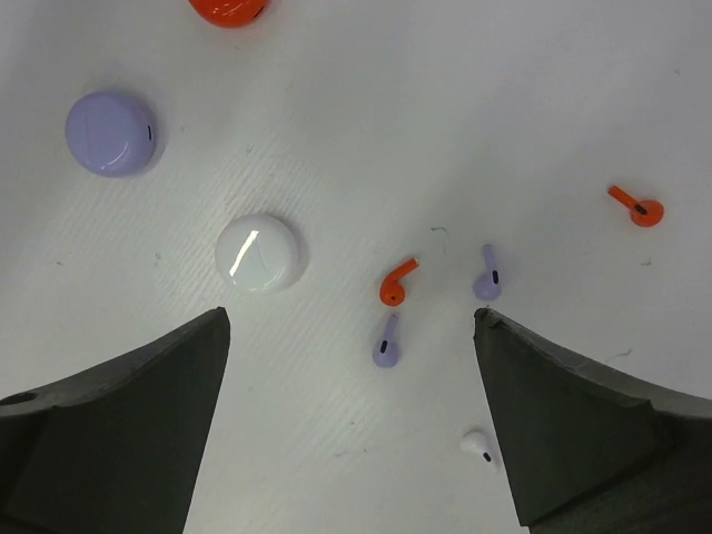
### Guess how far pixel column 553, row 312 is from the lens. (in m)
0.263 m

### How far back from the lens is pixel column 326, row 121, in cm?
25.6 cm

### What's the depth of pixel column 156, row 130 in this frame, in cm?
26.3 cm

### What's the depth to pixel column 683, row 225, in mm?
251 mm

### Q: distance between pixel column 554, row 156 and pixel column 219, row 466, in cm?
29.1 cm

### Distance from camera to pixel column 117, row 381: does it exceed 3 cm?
yes

